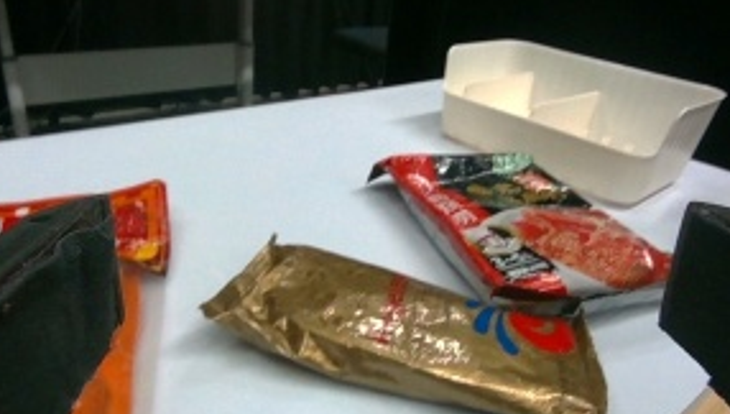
The camera sees the spot at (560, 3) at a depth of 1302 millimeters.
The camera sees the spot at (636, 353) at a depth of 319 millimeters.
The camera sees the spot at (151, 382) at a depth of 258 millimeters.
The camera sees the spot at (394, 374) at a depth of 259 millimeters.
The camera sees the spot at (320, 75) at a depth of 2764 millimeters.
